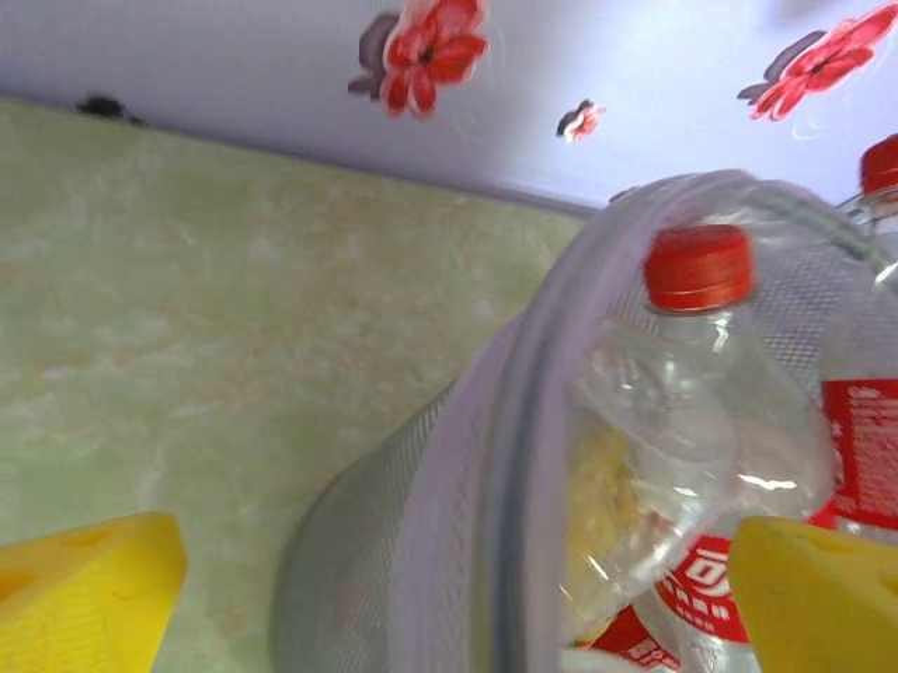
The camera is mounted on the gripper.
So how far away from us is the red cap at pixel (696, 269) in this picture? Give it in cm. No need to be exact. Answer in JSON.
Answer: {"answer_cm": 15}
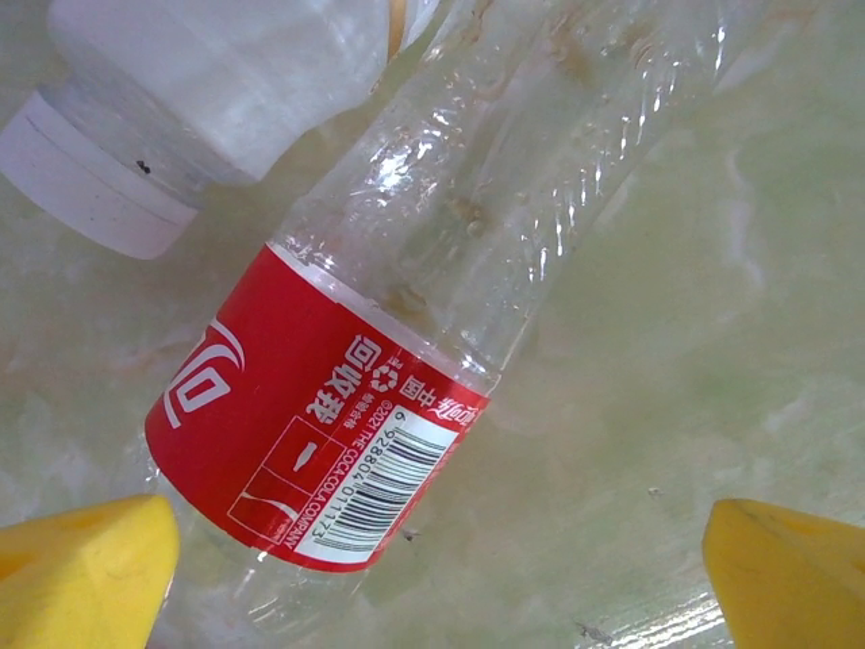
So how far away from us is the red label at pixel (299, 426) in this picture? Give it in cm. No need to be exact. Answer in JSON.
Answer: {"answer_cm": 9}
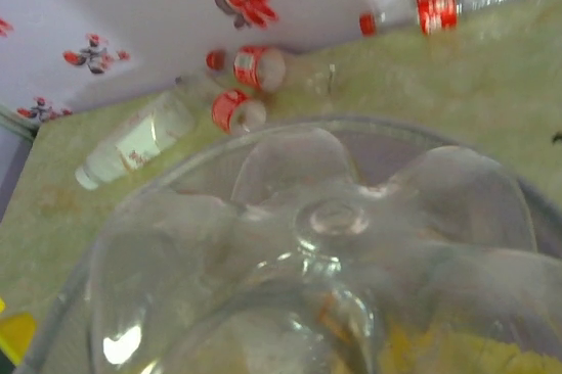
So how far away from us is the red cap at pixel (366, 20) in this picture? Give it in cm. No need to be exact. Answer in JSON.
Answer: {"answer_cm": 55}
